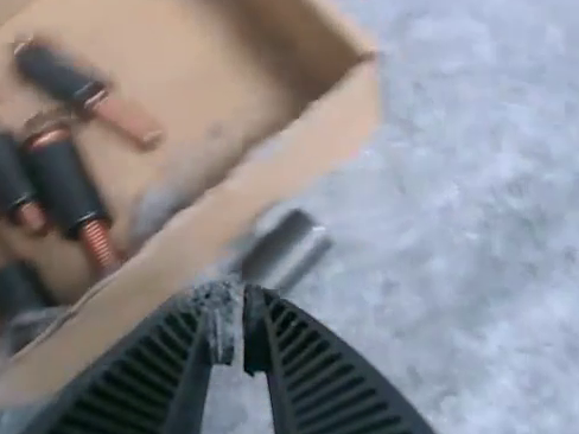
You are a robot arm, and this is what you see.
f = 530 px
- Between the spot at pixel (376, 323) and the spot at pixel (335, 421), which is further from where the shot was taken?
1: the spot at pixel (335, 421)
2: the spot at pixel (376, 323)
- 2
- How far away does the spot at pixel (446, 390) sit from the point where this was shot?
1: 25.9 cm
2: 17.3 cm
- 2
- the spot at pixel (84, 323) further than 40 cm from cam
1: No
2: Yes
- 1
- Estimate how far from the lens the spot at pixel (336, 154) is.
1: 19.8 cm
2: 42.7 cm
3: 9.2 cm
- 1
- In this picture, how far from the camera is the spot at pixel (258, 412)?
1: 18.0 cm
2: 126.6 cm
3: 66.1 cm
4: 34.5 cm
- 1
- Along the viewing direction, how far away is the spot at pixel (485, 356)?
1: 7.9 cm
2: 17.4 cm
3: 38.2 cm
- 2
